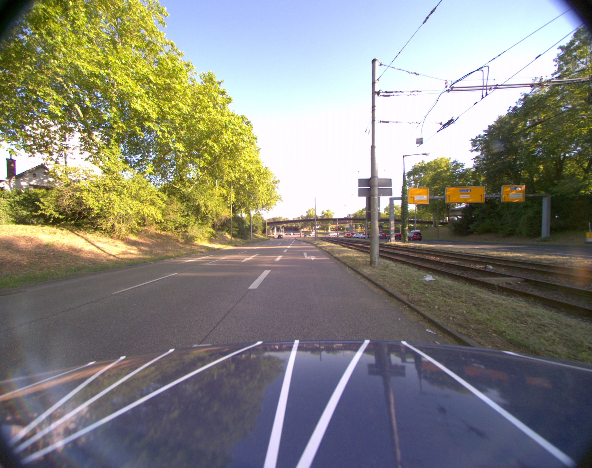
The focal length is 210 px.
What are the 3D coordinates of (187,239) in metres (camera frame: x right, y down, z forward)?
(-12.42, 0.32, 23.59)

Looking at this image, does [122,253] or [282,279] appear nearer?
[282,279]

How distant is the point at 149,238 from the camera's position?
64.1 ft

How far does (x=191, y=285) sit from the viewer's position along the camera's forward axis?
712 centimetres

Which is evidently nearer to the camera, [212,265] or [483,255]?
[212,265]

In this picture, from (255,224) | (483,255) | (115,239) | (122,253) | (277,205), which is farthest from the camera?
(277,205)

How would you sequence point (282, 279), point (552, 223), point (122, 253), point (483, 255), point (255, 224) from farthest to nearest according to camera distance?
point (255, 224)
point (552, 223)
point (122, 253)
point (483, 255)
point (282, 279)

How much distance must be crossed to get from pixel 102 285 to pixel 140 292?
241cm

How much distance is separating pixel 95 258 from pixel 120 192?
21.9ft

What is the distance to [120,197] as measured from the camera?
16.0m

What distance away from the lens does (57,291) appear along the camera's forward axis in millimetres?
7064

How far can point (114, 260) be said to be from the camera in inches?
497

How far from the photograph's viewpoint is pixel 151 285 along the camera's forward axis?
7396 millimetres

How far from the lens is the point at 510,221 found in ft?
104

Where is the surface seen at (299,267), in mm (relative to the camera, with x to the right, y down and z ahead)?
(128, 1515, 10282)

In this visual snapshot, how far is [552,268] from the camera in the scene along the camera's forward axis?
857 centimetres

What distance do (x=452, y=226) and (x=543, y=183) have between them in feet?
45.0

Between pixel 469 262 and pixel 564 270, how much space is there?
9.47 feet

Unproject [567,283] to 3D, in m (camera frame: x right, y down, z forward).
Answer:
(8.24, 1.45, 6.34)

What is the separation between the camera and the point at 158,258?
1450cm

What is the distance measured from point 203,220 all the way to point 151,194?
9.22 meters

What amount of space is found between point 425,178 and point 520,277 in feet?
190

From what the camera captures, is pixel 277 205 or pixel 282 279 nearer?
pixel 282 279
